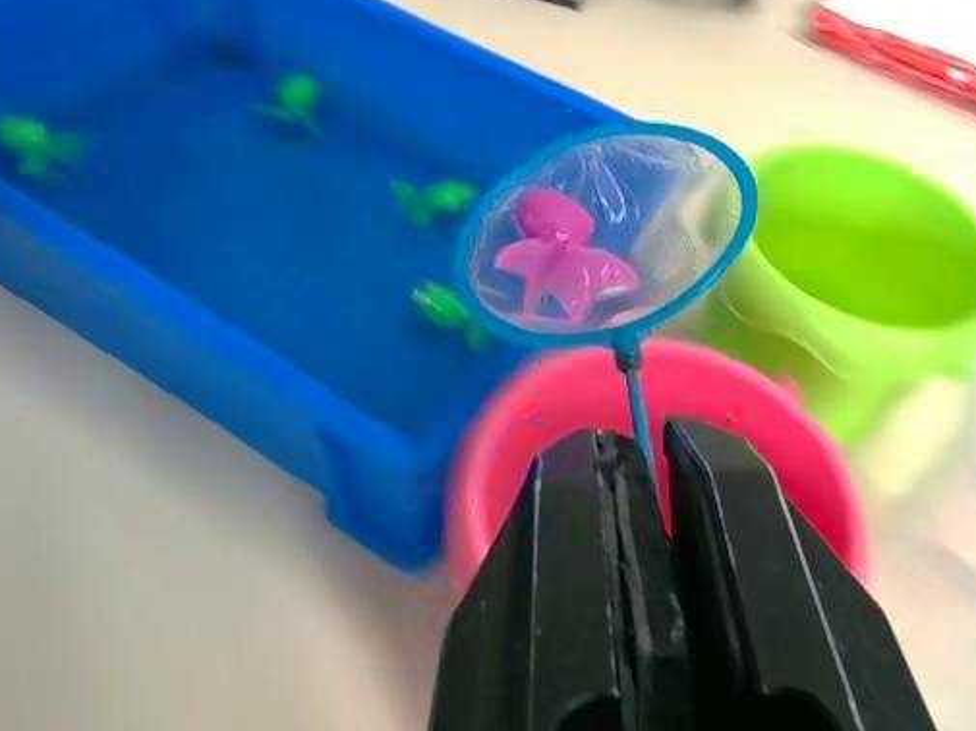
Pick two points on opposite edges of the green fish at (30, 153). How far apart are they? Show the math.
Actual span ≈ 2.4 cm
Edges: (22, 173), (44, 123)
Span in pixels = √((44 − 22)² + (173 − 123)²) = 55 px
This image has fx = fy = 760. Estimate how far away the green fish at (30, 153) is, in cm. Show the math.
Depth = focal length × actual span ÷ span in pixels = 760 × 2.4 ÷ 55 = 33.2 cm
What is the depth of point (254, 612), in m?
0.241
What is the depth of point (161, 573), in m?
0.243
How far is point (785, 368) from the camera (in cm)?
26.8
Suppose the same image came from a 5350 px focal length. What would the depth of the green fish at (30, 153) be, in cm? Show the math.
Depth = focal length × actual span ÷ span in pixels = 5350 × 2.4 ÷ 55 = 233.5 cm
